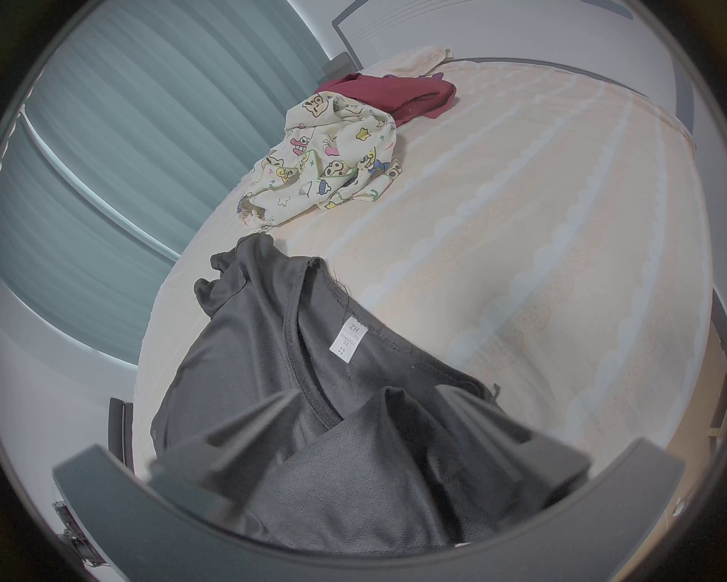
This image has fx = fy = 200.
The point at (395, 278) — depth? 157 mm.
Depth check: is the point at (194, 390) in front of the point at (506, 157) from the camera's point of view? Yes or no? No.
If I'm looking through this camera, how far away is the point at (253, 254)? 213 mm.
In three-dimensional space, how far apart are the point at (294, 172) and the point at (265, 389)? 319 mm.
